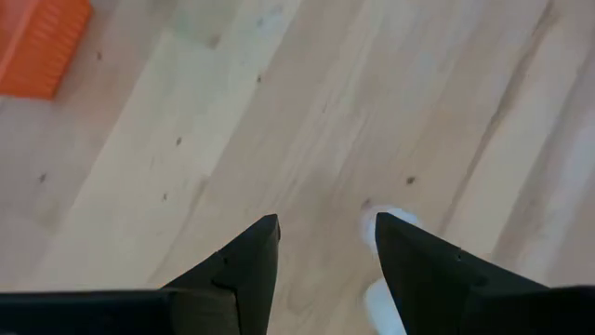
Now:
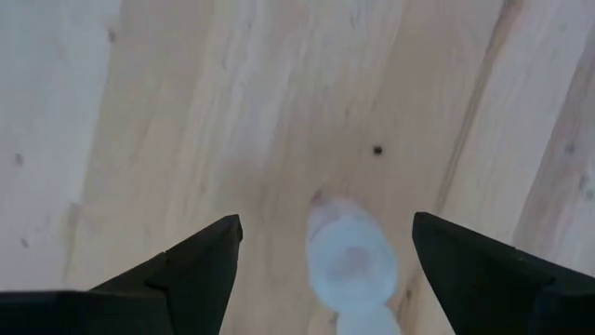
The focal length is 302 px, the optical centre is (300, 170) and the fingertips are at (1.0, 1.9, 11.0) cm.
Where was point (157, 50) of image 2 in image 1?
[284, 93]
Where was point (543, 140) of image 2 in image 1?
[516, 194]
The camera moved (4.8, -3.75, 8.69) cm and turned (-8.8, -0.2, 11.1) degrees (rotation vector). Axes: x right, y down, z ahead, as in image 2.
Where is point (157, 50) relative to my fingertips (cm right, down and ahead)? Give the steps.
Same point in image 1: (284, 93)
Lens distortion: small
Without the rotation = (284, 93) rotated by (8.8, 0.2, -11.1) degrees = (264, 46)
Parallax in x = 264 - 157 = 107 px
Pixels from centre = 264 - 300 = -36 px
Depth = (focal length * move right - pixels from centre * move ahead) / parallax = (302 * 4.8 - (-36) * 8.69) / 107 = (1449.6 - (-312.84)) / 107 = 1762.44 / 107 = 16.5 cm
Right of the camera = (x - centre x) * depth / focal length = (157 - 300) * 16.5 / 302 = -7.8 cm
Down from the camera = (y - centre y) * depth / focal length = (50 - 170) * 16.5 / 302 = -6.6 cm
Offset = (right, down, depth) - fingertips = (-7.8, -6.6, 16.5) - (1.0, 1.9, 11.0) = (-8.8, -8.5, 5.5) cm
Would closing now pinch that exact spot? no
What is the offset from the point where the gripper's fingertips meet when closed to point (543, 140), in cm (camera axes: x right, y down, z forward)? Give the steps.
Same point in image 1: (516, 194)
Lens distortion: small
Without the rotation = (516, 194) rotated by (8.8, 0.2, -11.1) degrees = (516, 105)
Parallax in y = 105 - 140 = -35 px
Pixels from centre = 105 - 170 = -65 px
Depth = (focal length * move down - pixels from centre * move ahead) / parallax = (302 * (-3.75) - (-65) * 8.69) / (-35) = (-1132.5 - (-564.85)) / (-35) = -567.65 / (-35) = 16.2 cm
Right of the camera ~ 13.3 cm
Down from the camera ~ -1.6 cm
Offset = (right, down, depth) - fingertips = (13.3, -1.6, 16.2) - (1.0, 1.9, 11.0) = (12.3, -3.5, 5.2) cm
Would closing now pinch that exact spot? no
